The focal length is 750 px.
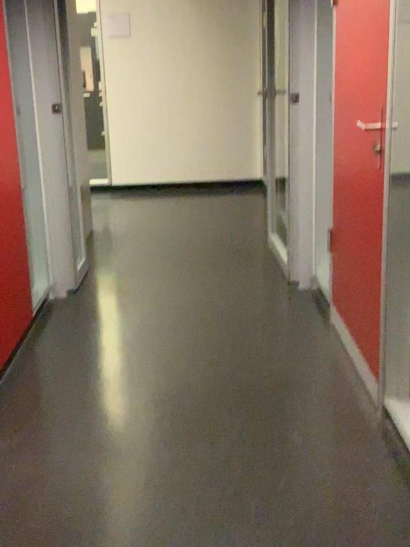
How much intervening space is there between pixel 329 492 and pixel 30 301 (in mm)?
2129

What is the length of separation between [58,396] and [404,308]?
140cm

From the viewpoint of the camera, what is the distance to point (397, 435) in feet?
8.71

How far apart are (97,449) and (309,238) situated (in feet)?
6.01

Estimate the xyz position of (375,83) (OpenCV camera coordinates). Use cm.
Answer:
(65, -72, 285)

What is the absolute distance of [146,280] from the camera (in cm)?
454

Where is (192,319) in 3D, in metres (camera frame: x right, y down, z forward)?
(-0.06, 0.24, 3.88)

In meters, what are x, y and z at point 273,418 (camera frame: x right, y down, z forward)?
(0.25, 0.54, 2.83)

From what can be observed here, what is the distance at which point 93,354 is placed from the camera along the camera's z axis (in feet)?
11.4

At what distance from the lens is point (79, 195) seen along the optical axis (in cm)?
491

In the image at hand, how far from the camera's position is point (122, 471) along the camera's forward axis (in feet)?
8.18

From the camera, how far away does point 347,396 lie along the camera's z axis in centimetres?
297

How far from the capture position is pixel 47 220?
423cm

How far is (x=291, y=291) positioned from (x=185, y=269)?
79cm

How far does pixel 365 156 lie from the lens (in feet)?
9.77

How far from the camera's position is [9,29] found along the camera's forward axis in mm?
3751

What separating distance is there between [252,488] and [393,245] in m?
0.93
